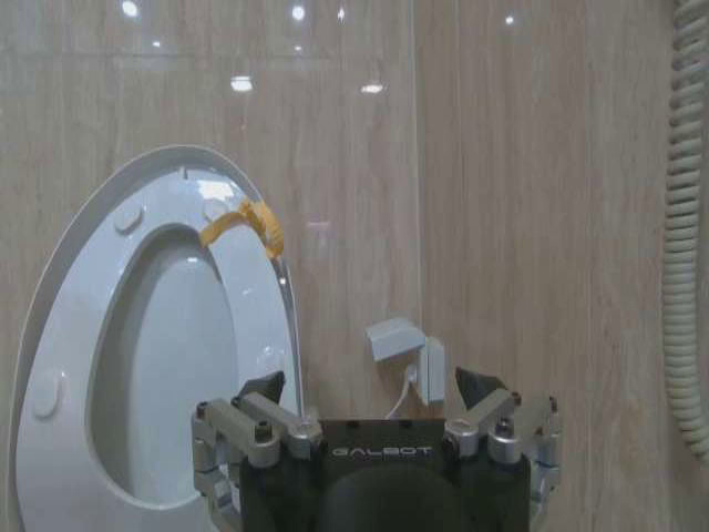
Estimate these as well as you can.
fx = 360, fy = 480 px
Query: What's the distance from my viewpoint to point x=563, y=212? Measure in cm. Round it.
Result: Roughly 40 cm.
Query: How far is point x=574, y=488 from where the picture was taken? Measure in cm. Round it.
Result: Roughly 39 cm.
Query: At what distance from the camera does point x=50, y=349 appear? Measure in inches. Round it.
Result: Roughly 20 in.
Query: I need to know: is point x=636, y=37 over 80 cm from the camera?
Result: No.
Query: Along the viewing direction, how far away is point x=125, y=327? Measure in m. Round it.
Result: Roughly 0.54 m.
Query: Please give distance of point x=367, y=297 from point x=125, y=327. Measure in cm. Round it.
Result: Roughly 51 cm.
